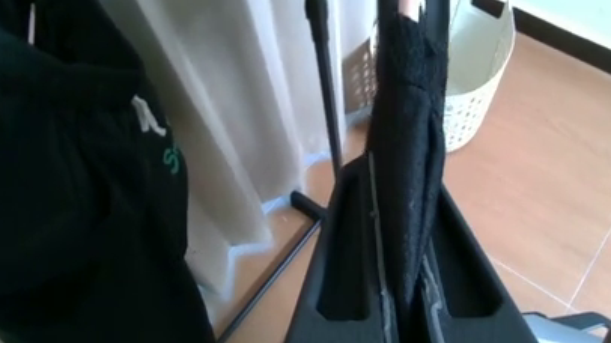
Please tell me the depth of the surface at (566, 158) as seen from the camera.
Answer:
1.424 m.
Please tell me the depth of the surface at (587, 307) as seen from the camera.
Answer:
1.192 m.
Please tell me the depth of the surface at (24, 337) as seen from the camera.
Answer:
0.328 m.
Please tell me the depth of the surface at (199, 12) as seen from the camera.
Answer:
0.769 m.
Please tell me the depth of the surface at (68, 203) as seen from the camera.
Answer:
0.359 m.
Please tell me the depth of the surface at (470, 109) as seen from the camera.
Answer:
1.274 m.
